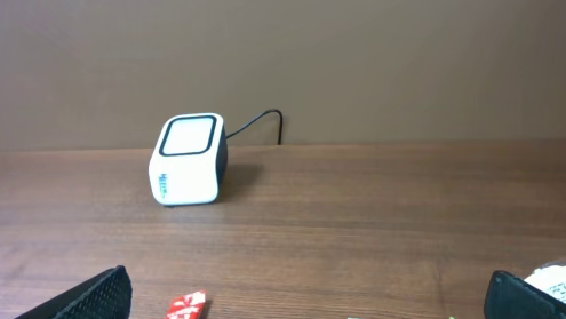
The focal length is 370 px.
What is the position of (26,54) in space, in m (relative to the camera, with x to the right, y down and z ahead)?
(-0.437, -0.181, 0.657)

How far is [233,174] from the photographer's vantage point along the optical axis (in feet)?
1.881

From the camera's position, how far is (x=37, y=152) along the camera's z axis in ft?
2.435

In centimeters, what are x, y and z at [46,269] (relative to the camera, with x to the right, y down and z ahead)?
(-25.5, 11.9, 41.9)

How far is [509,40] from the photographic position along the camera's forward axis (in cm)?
50.8

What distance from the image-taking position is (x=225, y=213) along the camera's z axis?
0.477m

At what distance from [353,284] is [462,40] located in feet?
1.284

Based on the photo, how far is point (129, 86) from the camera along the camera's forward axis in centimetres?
65.2

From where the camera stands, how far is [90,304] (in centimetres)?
8.2

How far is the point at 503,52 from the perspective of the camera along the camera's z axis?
517 millimetres

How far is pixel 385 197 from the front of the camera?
1.533ft

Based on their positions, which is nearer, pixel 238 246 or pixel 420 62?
pixel 238 246

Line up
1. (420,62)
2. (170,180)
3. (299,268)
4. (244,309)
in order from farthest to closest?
(420,62) → (170,180) → (299,268) → (244,309)

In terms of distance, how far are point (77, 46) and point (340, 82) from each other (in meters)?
0.441

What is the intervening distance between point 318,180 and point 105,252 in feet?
0.910

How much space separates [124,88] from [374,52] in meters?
0.428

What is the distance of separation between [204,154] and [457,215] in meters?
0.322

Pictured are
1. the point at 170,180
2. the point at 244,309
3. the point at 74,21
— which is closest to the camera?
the point at 244,309

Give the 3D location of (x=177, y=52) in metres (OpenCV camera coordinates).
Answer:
(-0.169, -0.174, 0.607)

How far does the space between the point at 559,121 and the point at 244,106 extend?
507 mm

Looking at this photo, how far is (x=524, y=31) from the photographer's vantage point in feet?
1.638
